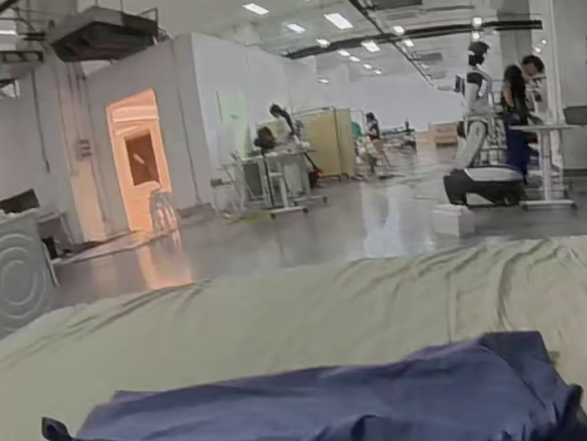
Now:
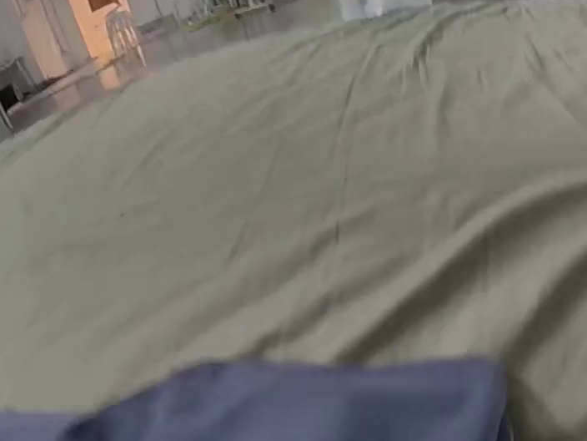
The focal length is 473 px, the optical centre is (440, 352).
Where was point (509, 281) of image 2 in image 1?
out of view
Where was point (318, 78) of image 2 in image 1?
[410, 324]
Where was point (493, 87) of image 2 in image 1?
[574, 347]
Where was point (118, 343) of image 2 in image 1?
out of view
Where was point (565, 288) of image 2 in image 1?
out of view
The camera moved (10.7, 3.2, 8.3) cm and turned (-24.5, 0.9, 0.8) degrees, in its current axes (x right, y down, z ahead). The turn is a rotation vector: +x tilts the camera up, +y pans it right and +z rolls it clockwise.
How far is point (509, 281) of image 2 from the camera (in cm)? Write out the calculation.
In image 1: out of view, so can't triangulate
Estimated depth ≈ 27.1 cm
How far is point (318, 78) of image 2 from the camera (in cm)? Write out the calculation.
In image 1: (410, 324)
Lens distortion: too large to triangulate
Estimated depth ≈ 56.4 cm
